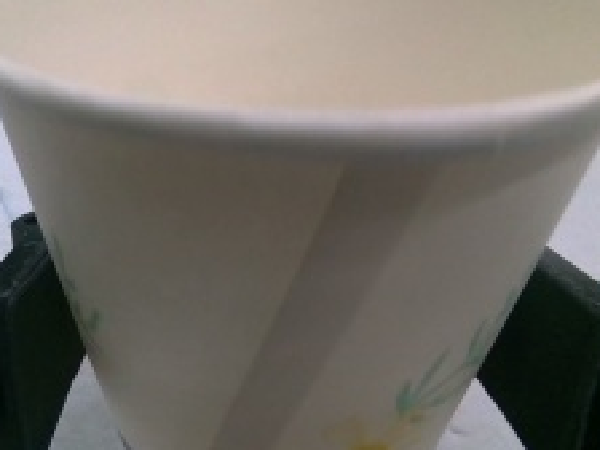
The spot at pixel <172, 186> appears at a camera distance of 46 mm.
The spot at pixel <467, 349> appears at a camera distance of 67 mm.
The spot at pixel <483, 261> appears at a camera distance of 57 mm.
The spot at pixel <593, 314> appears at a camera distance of 76 mm.
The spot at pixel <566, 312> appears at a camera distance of 80 mm.
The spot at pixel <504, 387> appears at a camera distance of 93 mm.
